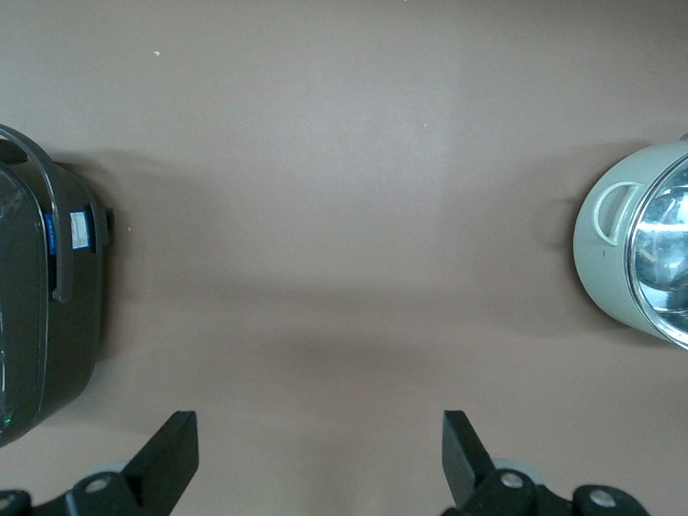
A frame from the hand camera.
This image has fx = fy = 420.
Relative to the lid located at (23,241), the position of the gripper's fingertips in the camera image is lower.
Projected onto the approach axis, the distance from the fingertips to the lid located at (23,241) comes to 28.5 centimetres.
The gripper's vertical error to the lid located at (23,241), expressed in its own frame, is 6.0 centimetres up.
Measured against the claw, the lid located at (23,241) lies left.
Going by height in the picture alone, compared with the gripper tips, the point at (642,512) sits lower.
